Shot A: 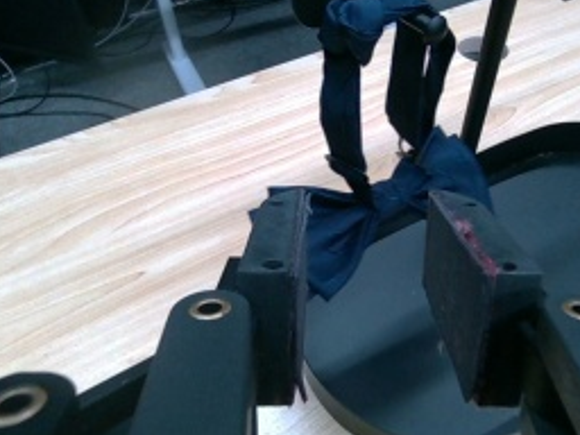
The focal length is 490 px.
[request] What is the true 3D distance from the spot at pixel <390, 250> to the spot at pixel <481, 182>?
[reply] Roughly 9.5 cm.
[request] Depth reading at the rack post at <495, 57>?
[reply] Roughly 24.3 cm.
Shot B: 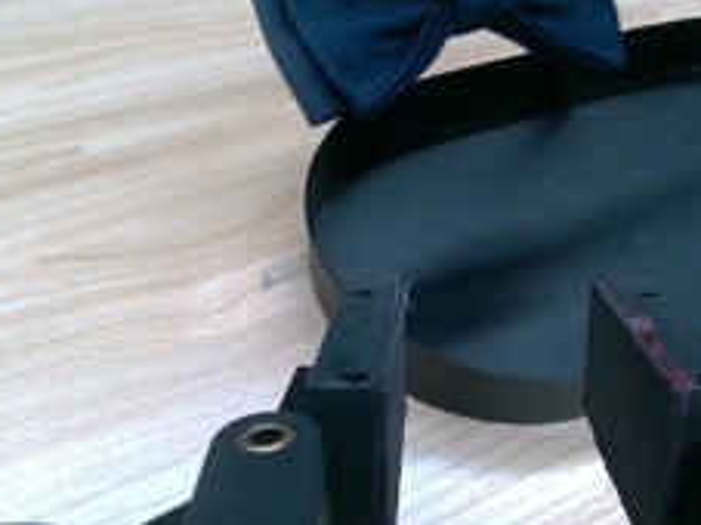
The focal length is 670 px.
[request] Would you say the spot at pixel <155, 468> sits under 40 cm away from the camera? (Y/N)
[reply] Y.
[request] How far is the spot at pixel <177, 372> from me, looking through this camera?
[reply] Roughly 22.8 cm.
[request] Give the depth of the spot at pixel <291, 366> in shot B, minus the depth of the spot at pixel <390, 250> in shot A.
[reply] -9.2 cm.
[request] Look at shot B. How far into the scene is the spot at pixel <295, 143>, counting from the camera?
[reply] Roughly 30.4 cm.
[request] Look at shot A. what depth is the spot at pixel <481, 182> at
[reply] Roughly 23.9 cm.
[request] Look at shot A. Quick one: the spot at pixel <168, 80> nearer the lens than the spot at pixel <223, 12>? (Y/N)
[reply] Y.
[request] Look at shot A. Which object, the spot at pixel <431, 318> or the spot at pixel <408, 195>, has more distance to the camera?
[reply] The spot at pixel <431, 318>.
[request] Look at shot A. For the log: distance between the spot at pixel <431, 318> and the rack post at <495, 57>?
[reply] Roughly 14.9 cm.
